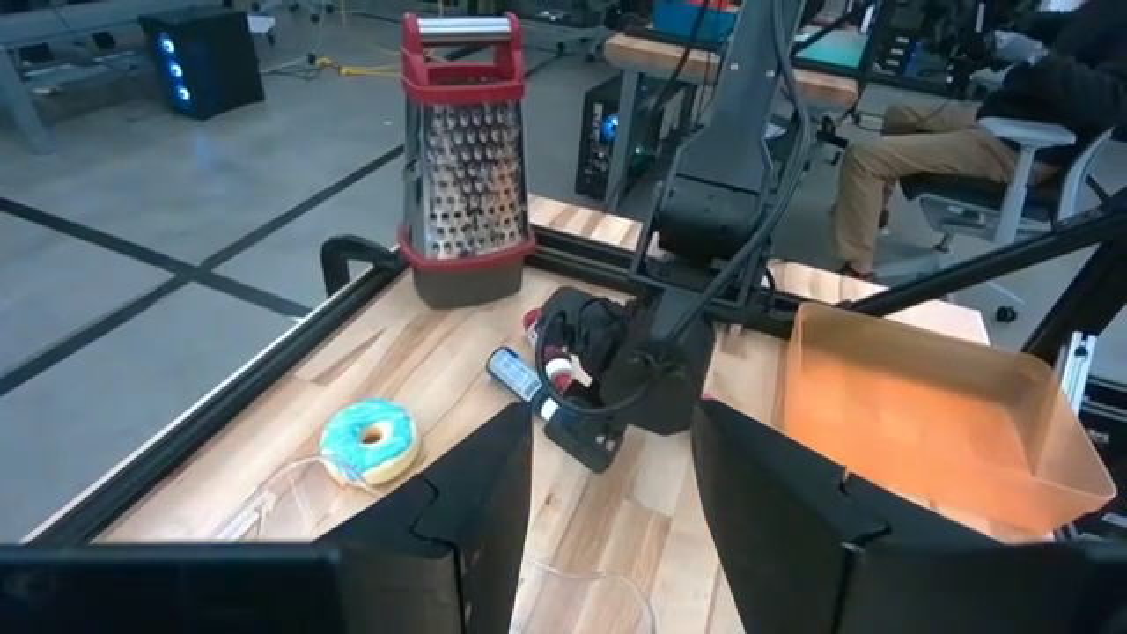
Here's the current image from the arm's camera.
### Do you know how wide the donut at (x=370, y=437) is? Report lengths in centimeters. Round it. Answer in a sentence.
The donut at (x=370, y=437) is approximately 8 centimeters in width.

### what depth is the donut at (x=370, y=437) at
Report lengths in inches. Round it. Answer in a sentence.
Relative to the camera, the donut at (x=370, y=437) sits at a depth of 20 inches.

